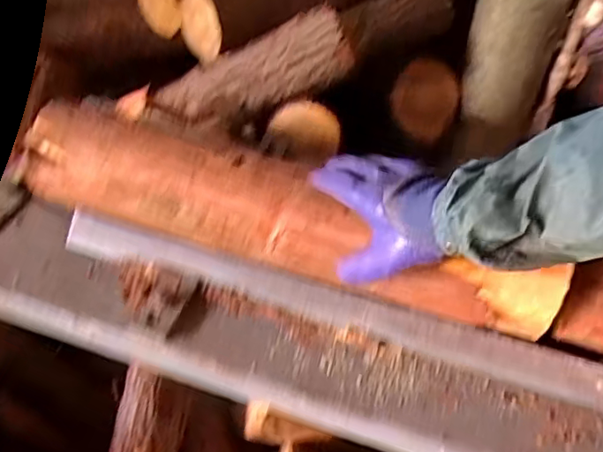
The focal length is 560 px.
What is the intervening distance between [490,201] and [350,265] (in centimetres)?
13.8

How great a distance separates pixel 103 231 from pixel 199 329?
17.0 centimetres

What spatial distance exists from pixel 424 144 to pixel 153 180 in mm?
775

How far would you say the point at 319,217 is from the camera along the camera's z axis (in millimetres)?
540

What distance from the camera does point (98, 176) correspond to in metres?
0.58

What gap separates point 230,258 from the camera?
60.2 cm

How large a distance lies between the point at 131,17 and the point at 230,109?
0.55m

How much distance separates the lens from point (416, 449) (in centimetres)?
51.3

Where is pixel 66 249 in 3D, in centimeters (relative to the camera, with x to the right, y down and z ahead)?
(-26.7, 2.7, 63.8)

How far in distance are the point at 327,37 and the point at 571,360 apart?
680 millimetres

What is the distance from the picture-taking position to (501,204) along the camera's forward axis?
0.40 metres

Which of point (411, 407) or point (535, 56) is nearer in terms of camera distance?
point (411, 407)

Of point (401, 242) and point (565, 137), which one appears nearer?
point (565, 137)

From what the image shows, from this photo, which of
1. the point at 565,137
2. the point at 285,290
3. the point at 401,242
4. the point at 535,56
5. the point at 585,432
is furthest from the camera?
the point at 535,56

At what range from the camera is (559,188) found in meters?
0.39

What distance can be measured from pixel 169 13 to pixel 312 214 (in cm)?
82.0

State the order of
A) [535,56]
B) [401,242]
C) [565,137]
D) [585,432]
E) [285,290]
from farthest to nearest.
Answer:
[535,56], [285,290], [585,432], [401,242], [565,137]

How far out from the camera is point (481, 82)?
3.867ft

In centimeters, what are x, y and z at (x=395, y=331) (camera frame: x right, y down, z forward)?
(9.5, 10.7, 56.5)

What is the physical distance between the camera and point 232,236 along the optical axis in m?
0.57

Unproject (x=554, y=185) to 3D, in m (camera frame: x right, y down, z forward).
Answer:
(0.177, -0.028, 0.390)

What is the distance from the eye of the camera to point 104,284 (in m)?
0.61

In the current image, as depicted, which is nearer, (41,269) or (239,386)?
(239,386)
